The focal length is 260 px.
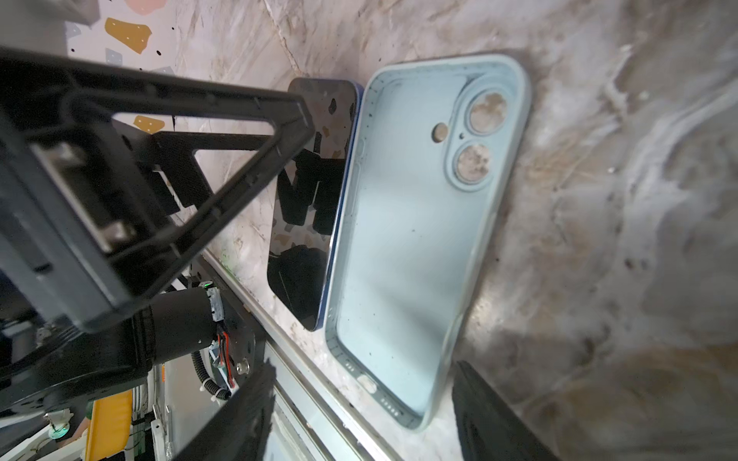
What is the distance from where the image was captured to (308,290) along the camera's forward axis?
171mm

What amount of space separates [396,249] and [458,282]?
3.3cm

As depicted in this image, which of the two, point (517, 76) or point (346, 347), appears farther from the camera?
point (346, 347)

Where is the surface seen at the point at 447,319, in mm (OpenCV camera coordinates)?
(36, 37, 110)

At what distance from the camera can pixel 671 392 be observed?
0.07 metres

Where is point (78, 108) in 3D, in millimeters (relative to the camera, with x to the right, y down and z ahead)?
(-73, -29, 66)

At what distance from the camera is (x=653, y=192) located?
71 millimetres

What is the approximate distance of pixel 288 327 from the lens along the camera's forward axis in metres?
0.20

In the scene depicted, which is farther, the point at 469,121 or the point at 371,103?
the point at 371,103

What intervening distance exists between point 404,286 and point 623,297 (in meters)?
0.07

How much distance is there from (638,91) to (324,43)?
0.15 meters

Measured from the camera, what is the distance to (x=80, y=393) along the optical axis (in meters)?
0.19

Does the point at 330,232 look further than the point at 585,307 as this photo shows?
Yes

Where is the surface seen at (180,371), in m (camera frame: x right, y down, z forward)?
(-0.321, 0.236, 0.454)

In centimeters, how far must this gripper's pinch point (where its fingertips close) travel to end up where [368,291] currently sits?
5.0

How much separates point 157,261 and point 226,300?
20.9cm

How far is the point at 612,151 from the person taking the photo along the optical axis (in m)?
0.08

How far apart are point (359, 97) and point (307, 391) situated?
0.19 metres

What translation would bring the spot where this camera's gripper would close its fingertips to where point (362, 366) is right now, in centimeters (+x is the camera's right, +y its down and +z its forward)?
(0.0, 2.2, 5.1)

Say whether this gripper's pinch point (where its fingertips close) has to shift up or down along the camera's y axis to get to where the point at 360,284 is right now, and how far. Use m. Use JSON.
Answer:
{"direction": "up", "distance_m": 0.021}

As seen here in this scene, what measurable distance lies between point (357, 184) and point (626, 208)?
107 millimetres

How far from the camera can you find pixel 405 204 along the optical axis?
123 millimetres

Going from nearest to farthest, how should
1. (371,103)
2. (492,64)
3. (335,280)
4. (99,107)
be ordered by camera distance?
(99,107) → (492,64) → (371,103) → (335,280)

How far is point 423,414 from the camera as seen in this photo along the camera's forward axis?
11.7cm

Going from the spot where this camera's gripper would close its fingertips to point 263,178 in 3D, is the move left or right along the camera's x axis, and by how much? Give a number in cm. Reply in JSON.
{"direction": "left", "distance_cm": 3.5}

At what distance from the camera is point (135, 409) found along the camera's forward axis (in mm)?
613

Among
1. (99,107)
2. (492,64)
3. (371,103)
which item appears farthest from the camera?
(371,103)
